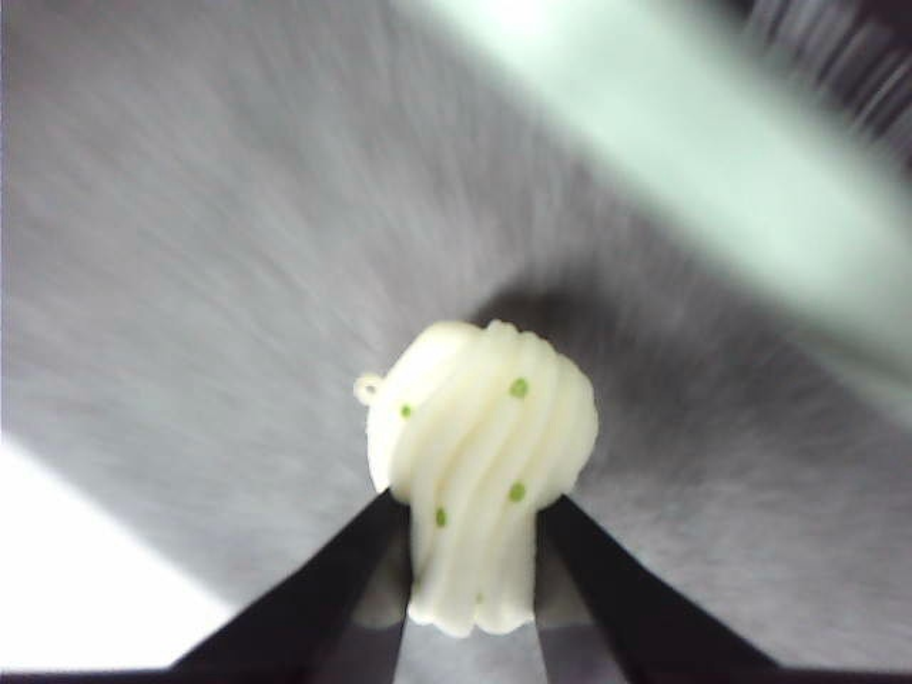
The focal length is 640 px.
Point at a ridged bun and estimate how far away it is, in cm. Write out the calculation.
Pixel: (483, 486)
Edges: (460, 322), (519, 627)
Size in pixels = √((519 - 460)² + (627 - 322)²) = 311 px
Physical size ≈ 5.2 cm
Depth = focal length · physical size / size in pixels = 640 · 5.2 / 311 = 10.7 cm
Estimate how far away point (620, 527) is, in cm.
15.2
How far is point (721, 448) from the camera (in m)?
0.14
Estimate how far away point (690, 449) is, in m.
0.15
